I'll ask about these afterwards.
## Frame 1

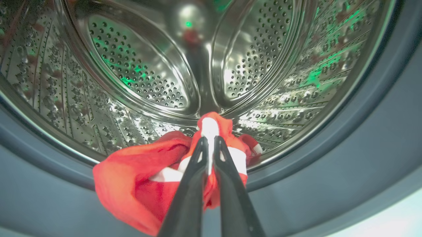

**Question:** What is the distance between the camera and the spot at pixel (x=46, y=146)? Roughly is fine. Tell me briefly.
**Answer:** About 0.15 m from the camera.

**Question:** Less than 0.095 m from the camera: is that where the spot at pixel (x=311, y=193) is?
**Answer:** no

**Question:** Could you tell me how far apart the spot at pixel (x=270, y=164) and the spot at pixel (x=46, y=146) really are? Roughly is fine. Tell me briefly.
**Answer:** Around 0.22 m, point to point.

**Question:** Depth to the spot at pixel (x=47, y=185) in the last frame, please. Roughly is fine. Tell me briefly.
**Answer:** Close to 0.13 m.

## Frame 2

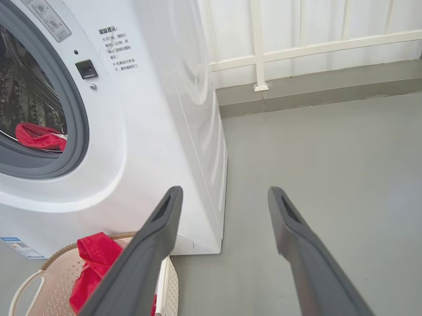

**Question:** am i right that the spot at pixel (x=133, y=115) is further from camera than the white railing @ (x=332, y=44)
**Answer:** no

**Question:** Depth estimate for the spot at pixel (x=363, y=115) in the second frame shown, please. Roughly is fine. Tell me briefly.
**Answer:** It's roughly 0.78 m from the lens.

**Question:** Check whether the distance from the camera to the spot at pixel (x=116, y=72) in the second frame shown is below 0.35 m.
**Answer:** yes

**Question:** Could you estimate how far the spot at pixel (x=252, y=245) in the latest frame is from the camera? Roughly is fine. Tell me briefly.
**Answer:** Close to 0.51 m.

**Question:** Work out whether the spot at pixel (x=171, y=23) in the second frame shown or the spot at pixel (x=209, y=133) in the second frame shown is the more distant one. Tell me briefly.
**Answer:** Looks like the spot at pixel (x=209, y=133) in the second frame shown.

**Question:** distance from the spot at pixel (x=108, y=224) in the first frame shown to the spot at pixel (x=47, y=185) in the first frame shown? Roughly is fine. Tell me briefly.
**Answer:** About 0.06 m.

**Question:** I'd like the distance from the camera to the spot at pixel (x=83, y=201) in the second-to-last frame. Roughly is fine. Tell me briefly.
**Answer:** Depth: 0.14 m.

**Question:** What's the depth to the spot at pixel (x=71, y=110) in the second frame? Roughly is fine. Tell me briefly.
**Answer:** The depth is 0.30 m.

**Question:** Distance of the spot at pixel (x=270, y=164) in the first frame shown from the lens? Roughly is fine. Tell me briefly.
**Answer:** About 0.16 m.

